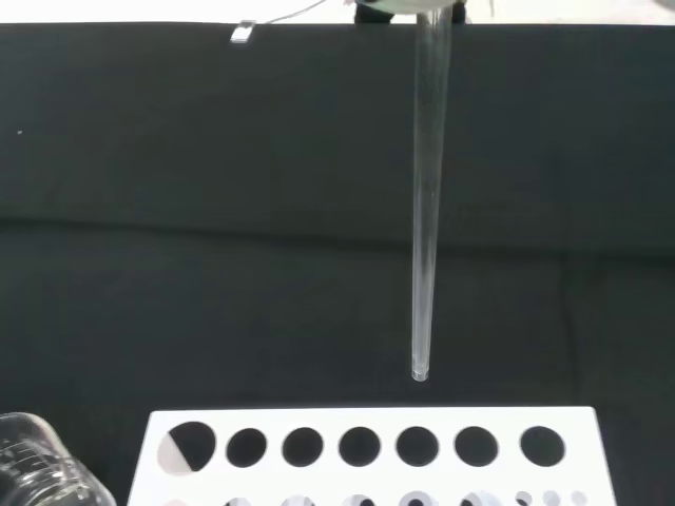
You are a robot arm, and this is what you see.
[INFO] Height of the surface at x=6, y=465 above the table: 0.056 m.
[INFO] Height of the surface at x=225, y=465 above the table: 0.087 m.
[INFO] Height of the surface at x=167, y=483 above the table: 0.085 m.
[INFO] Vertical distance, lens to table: 0.395 m.
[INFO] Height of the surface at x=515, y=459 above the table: 0.086 m.
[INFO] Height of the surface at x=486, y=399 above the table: 0.000 m.
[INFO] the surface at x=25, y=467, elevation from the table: 0.046 m.
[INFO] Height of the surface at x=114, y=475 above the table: 0.000 m.
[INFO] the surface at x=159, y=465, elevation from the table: 0.084 m.
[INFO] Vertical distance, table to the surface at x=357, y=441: 0.074 m.
